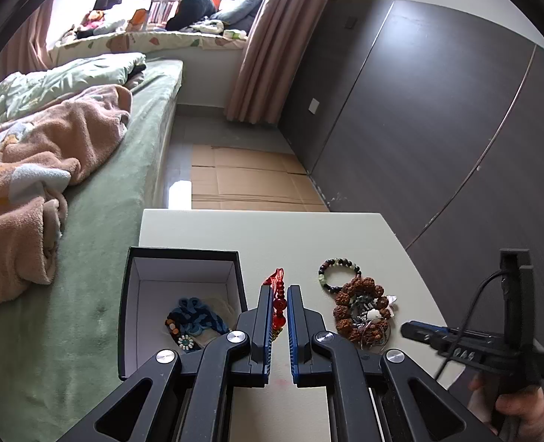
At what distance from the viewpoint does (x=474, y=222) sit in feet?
1.59

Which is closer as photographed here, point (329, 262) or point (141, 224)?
point (141, 224)

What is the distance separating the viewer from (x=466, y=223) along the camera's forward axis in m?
0.51

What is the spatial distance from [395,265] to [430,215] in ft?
1.45

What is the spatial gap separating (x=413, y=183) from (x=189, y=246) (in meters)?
0.77

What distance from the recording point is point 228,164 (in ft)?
4.02

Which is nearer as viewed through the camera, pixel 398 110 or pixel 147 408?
pixel 147 408

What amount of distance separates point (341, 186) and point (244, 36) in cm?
124.4

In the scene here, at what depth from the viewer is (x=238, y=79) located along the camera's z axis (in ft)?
4.28

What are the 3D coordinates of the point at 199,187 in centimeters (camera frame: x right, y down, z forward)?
(-33.8, -15.9, 102.9)

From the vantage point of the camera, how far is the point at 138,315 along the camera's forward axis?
0.19 m

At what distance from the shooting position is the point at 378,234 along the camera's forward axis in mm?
398

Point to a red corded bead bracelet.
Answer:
(278, 306)

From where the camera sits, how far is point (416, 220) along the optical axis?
2.284ft

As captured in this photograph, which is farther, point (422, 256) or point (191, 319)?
point (422, 256)

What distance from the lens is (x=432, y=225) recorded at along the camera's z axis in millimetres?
633

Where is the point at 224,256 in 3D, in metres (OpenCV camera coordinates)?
(-0.044, 0.033, 0.209)

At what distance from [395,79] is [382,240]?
0.78m
